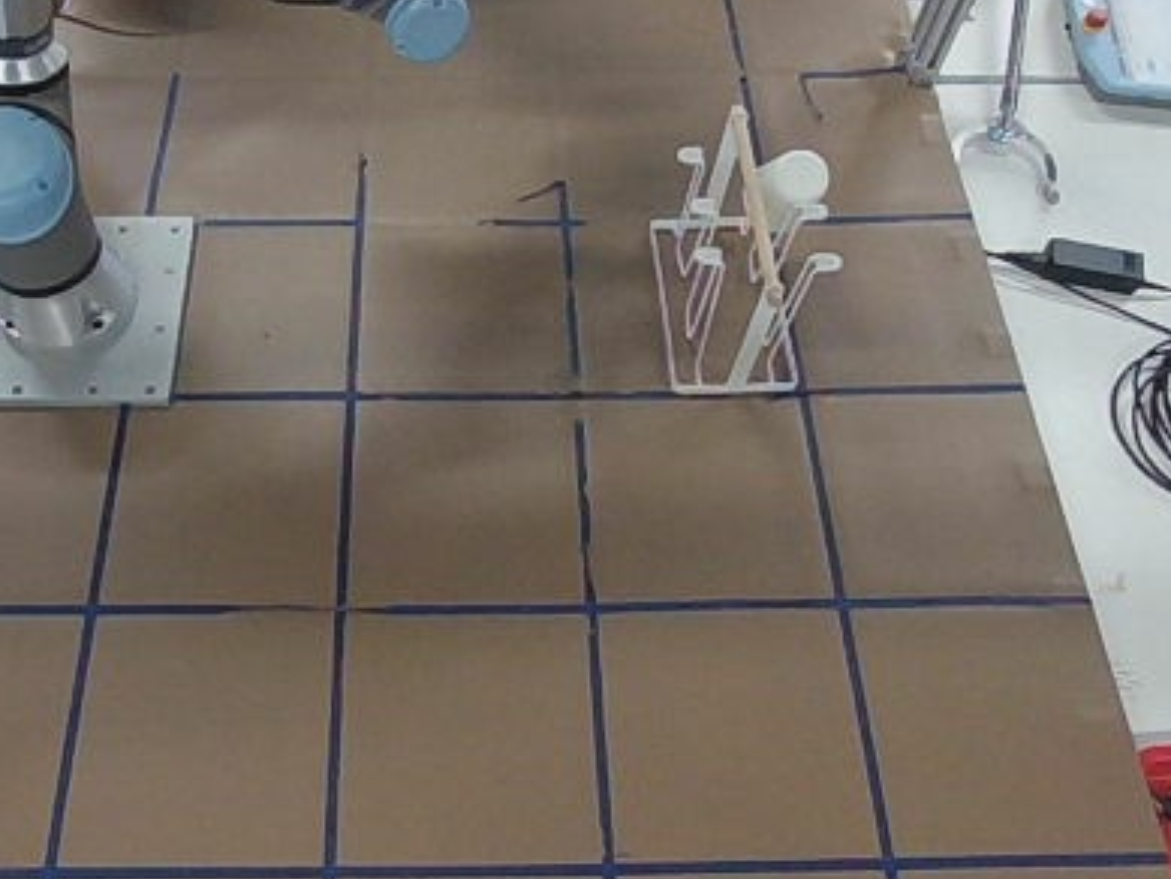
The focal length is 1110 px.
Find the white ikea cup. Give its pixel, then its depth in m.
(793, 185), 1.126 m
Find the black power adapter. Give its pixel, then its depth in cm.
(1118, 269), 132.4 cm
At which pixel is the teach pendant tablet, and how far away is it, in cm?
(1163, 34), 152.1 cm
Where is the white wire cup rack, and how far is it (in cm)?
(720, 338), 119.7 cm
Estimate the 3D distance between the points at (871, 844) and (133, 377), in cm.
84.4
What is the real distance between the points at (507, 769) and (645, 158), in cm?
75.3
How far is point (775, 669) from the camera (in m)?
1.030
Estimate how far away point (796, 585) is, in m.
1.066
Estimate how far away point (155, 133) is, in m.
1.371
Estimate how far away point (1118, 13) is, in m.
1.526
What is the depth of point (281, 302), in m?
1.242
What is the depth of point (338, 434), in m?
1.155
